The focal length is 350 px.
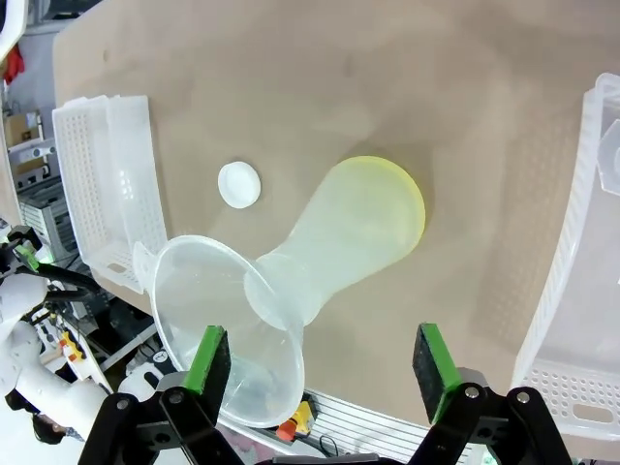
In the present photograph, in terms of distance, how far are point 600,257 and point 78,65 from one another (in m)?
0.79

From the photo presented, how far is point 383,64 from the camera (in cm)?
27.3

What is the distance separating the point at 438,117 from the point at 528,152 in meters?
0.08

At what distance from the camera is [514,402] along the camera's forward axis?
8.5cm

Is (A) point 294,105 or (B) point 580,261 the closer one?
(B) point 580,261

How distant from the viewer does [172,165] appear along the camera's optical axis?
44.4cm

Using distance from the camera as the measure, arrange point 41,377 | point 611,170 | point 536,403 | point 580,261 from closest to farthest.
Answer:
point 536,403
point 611,170
point 580,261
point 41,377

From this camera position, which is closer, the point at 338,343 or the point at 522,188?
the point at 522,188

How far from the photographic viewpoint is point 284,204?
0.38m

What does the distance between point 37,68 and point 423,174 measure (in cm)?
369.5

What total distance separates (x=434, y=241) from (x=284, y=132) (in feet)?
0.60

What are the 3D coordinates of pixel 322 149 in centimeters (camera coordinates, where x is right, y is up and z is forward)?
(1.0, 8.6, 33.3)

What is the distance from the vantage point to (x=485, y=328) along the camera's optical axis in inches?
12.57

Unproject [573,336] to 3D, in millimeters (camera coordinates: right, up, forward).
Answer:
(263, -98, 273)

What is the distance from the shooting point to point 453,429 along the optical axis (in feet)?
0.26

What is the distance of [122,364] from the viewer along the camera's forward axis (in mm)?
2073

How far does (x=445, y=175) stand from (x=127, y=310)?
2.22 meters

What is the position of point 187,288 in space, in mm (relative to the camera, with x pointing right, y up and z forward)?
(-65, -26, 176)

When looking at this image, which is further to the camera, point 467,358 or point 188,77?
point 188,77

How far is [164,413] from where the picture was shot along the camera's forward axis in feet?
0.28

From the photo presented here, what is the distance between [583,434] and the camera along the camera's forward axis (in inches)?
8.64

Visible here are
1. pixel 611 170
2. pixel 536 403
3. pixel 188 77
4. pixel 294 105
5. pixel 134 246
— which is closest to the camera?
pixel 536 403

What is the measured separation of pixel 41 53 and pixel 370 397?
11.924ft
